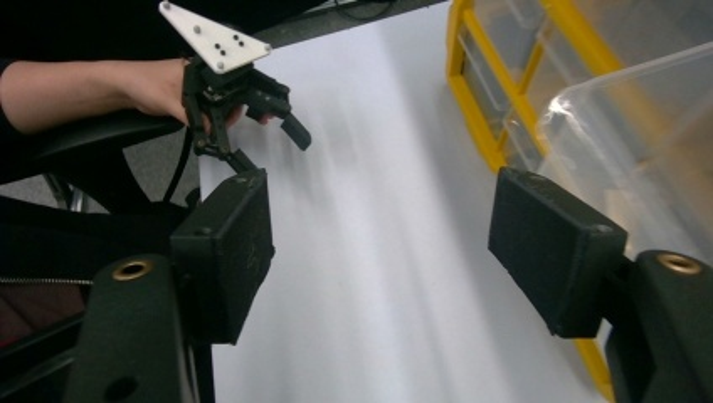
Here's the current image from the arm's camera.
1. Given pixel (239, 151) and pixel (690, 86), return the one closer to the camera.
Pixel (690, 86).
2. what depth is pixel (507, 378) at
About 0.338 m.
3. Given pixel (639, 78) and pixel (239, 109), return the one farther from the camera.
Pixel (239, 109).
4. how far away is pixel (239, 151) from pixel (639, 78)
About 0.313 m.
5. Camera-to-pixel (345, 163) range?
About 0.462 m.
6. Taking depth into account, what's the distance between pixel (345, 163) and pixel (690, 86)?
About 0.353 m.
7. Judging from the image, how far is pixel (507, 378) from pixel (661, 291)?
About 0.328 m.
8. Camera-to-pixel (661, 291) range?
About 0.061 m.
